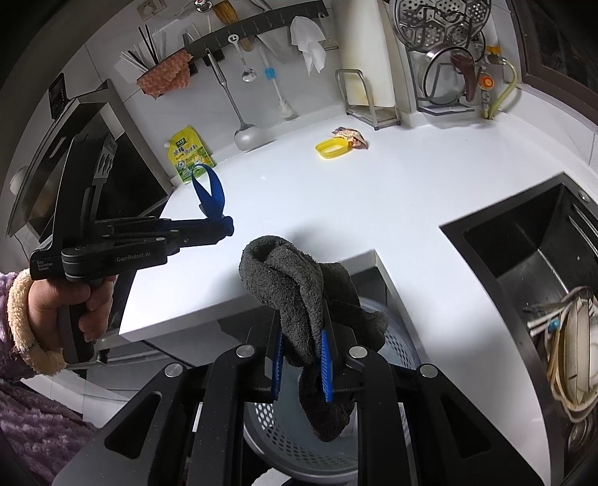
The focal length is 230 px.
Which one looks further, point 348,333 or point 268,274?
point 268,274

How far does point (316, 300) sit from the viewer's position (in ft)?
0.344

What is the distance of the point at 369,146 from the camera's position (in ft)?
1.503

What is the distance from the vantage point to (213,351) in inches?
18.31

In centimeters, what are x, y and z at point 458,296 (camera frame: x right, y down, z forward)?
(16.9, 4.4, 20.0)

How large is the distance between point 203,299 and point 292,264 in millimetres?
255

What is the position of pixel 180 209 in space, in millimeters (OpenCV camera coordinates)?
(-335, -130, 575)

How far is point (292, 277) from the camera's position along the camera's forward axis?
0.112 meters

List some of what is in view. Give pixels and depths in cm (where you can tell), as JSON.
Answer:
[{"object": "grey sock", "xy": [292, 284], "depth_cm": 11.0}, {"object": "perforated waste bin", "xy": [400, 359]}]

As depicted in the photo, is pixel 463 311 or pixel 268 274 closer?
pixel 268 274

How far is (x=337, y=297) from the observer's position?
13.2cm

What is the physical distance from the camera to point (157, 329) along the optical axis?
33.2cm

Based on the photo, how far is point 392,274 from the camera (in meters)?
0.248

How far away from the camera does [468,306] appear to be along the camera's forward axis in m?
0.189

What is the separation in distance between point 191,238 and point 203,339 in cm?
31.8

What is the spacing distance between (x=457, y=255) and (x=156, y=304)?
469 mm

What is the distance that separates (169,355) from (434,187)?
0.654 m

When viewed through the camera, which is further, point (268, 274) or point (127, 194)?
point (127, 194)
